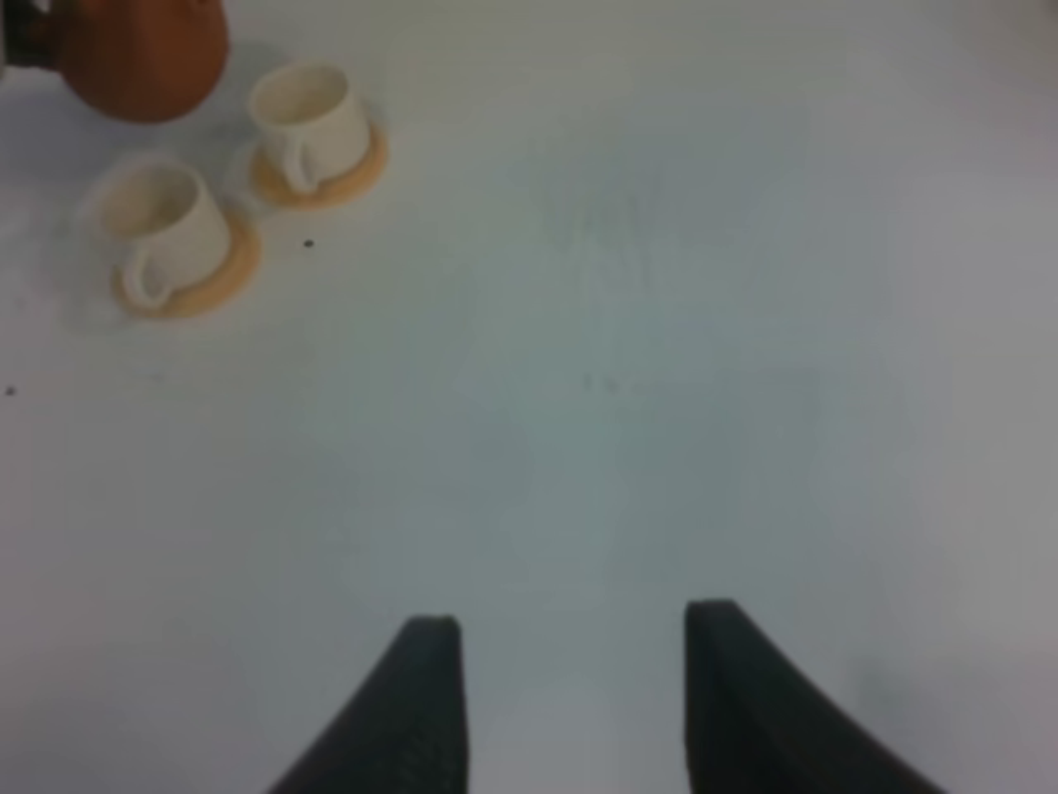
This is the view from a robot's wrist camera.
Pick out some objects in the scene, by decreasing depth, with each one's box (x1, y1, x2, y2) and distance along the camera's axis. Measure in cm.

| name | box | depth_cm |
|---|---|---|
| round wooden coaster | [250, 124, 388, 210] | 57.6 |
| round wooden coaster | [112, 208, 261, 319] | 53.4 |
| white cup | [250, 63, 370, 195] | 53.0 |
| white cup | [94, 160, 233, 309] | 49.4 |

